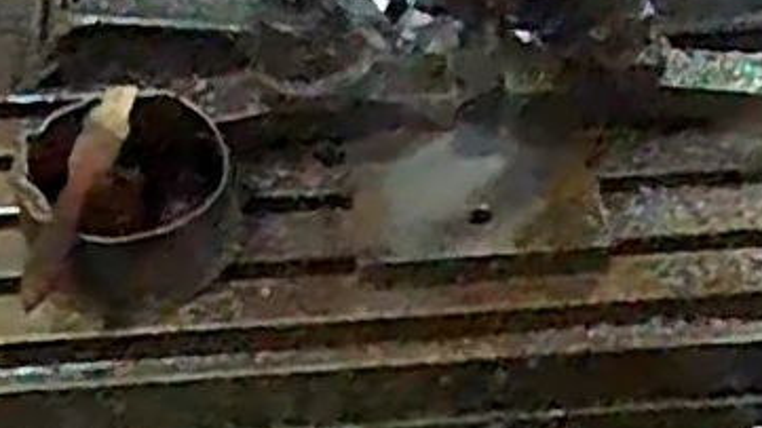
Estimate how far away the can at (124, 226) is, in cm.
62.1
